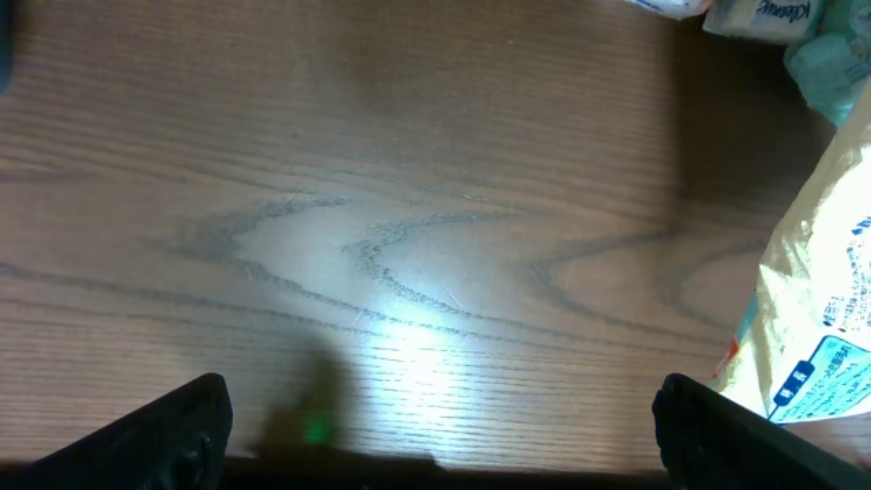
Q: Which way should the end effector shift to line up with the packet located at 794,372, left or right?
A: Right.
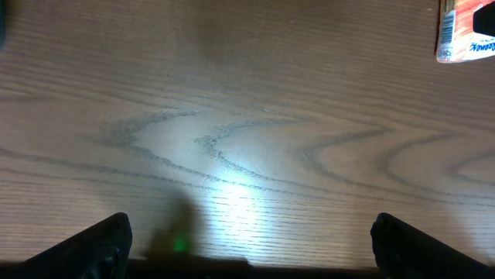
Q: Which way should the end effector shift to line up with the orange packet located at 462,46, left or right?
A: Right.
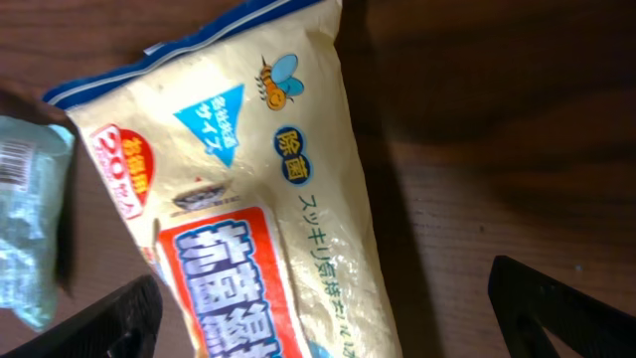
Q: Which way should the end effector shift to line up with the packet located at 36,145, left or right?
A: Left.
